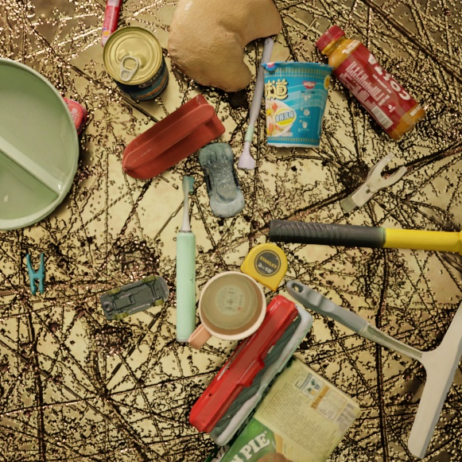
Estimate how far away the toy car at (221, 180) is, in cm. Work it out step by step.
Endpoints: (212, 142), (231, 217)
Physical size ~ 10.4 cm
Size in pixels = sqrt((231 - 212)**2 + (217 - 142)**2) = 77 px
Focal length ~ 730 px
Depth = focal length * physical size / size in pixels = 730 * 10.4 / 77 = 98.6 cm
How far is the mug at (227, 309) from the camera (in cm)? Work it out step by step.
Endpoints: (197, 308), (266, 308)
Physical size ~ 8.8 cm
Size in pixels = 266 - 197 = 69 px
Depth = focal length * physical size / size in pixels = 730 * 8.8 / 69 = 93.1 cm
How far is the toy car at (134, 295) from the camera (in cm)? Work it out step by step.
Endpoints: (102, 309), (168, 286)
Physical size ~ 9.2 cm
Size in pixels = sqrt((168 - 102)**2 + (309 - 286)**2) = 70 px
Depth = focal length * physical size / size in pixels = 730 * 9.2 / 70 = 95.9 cm
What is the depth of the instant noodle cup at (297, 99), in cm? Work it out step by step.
Endpoints: (297, 61), (297, 146)
Physical size ~ 11.4 cm
Size in pixels = 146 - 61 = 85 px
Depth = focal length * physical size / size in pixels = 730 * 11.4 / 85 = 97.9 cm
